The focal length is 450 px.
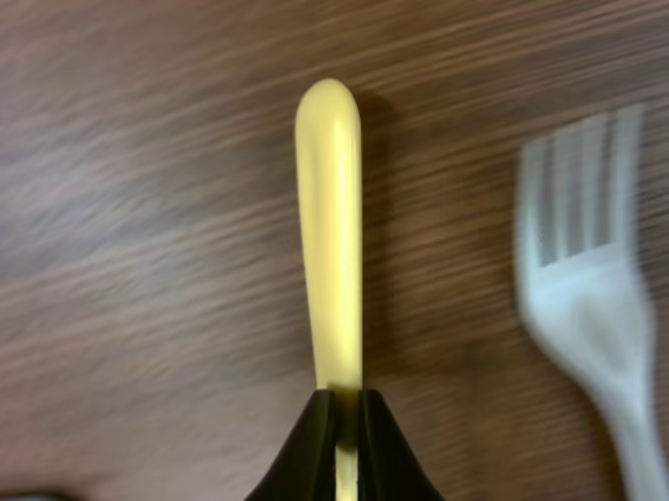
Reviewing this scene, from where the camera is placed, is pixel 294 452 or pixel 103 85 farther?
pixel 103 85

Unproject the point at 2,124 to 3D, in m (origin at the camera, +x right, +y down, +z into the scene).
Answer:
(-0.078, -0.030, 0.108)

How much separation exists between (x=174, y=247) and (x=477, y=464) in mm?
92

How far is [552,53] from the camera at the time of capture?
0.327ft

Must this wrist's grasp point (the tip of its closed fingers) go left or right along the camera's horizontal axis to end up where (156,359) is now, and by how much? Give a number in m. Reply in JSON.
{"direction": "left", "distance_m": 0.046}

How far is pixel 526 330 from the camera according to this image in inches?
4.22

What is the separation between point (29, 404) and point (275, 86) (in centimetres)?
10.0

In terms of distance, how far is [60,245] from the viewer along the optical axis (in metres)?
0.110

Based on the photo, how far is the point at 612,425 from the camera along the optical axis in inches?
4.29

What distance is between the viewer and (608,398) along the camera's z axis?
0.108 metres

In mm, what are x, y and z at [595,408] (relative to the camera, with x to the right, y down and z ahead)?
(65, 39, 109)

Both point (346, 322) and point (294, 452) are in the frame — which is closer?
point (294, 452)

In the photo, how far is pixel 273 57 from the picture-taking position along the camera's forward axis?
4.05 inches

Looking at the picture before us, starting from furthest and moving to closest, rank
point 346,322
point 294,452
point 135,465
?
point 135,465, point 346,322, point 294,452

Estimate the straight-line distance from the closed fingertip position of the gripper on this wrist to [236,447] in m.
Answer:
0.036

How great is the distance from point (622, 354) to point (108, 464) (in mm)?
131

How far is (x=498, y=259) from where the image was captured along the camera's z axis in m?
0.106

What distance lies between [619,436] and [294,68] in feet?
0.390

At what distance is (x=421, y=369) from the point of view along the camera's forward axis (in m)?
0.110

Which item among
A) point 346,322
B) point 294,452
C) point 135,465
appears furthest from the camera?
point 135,465

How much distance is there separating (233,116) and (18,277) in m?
0.066

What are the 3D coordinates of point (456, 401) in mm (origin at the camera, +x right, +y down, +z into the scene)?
(30, 37, 110)

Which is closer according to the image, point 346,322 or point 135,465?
point 346,322

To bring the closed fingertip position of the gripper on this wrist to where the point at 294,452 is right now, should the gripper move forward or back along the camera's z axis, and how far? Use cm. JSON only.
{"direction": "back", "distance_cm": 2.9}

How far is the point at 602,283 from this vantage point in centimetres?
10.5

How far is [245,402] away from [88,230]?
0.056m

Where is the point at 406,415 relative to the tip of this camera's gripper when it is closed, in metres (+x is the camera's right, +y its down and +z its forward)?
(0.015, 0.007, 0.016)
